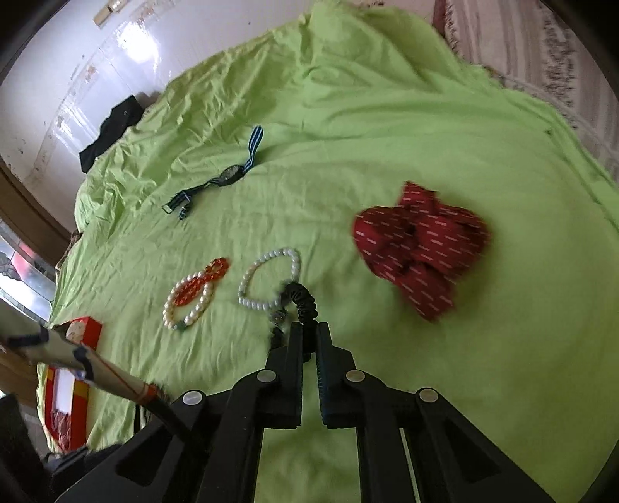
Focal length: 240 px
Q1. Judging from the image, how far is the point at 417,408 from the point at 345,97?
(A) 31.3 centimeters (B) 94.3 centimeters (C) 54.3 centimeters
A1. A

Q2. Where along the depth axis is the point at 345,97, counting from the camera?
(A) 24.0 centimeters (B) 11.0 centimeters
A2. A

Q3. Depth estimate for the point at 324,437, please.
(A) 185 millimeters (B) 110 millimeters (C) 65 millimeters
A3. B

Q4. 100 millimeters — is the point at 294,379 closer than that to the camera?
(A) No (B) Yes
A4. B

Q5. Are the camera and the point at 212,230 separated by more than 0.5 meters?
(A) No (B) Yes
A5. A

